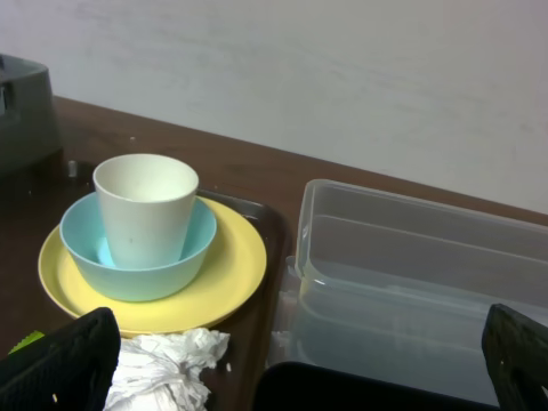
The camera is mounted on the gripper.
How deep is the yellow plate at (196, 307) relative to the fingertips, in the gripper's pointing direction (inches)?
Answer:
Approximately 6.2in.
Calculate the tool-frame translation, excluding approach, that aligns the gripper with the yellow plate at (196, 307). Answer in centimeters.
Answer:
7.7cm left, 12.3cm down.
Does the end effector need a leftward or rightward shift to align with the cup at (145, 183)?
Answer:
Left.
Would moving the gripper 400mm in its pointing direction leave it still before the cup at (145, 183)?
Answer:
No.
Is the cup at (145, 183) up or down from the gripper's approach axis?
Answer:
Down.
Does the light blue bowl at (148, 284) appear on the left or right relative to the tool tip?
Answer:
Left.
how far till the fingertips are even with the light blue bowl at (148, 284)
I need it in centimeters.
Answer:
Approximately 15.4cm.
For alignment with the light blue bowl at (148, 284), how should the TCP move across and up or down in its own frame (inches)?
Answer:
4.3in left, 3.9in down.
